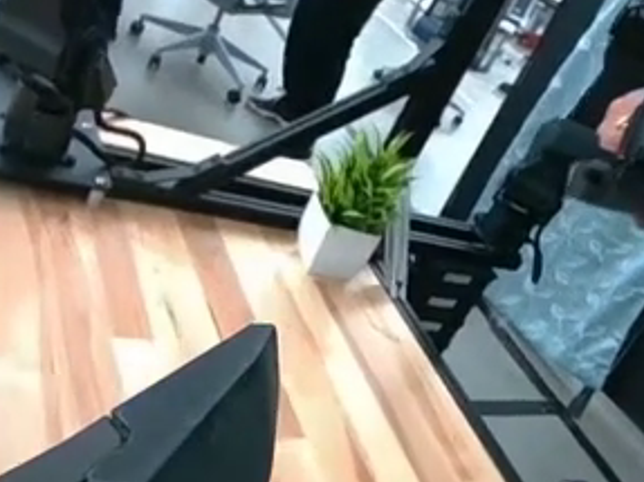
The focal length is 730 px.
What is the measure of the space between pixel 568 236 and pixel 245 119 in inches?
60.64

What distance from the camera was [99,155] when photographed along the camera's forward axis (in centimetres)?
76.3

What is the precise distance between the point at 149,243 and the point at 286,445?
0.259m

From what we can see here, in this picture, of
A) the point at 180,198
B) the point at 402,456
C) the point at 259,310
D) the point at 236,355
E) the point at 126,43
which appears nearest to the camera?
the point at 236,355

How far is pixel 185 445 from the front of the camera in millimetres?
71

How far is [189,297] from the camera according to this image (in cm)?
68.0

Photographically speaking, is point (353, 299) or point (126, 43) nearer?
point (353, 299)

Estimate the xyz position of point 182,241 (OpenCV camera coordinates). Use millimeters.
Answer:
(-134, 0, 752)

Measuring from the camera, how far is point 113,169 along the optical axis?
0.763 metres

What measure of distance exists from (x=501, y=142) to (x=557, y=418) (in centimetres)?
117.9

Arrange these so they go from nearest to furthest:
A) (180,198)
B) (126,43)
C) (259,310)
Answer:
(259,310)
(180,198)
(126,43)

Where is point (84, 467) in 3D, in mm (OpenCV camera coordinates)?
(-20, 20, 67)

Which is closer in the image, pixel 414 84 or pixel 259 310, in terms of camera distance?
pixel 259 310

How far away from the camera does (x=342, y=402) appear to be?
2.110 feet

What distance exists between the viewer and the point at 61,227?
0.691 metres

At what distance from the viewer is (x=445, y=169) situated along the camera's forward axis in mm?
3459

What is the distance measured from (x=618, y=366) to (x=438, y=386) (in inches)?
84.98

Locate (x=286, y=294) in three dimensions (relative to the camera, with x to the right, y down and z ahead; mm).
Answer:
(-33, 54, 749)

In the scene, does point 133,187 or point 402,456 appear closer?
point 402,456

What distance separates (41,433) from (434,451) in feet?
1.037

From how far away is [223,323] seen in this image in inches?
26.31

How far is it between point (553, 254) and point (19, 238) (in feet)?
7.937

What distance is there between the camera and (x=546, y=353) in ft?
9.165
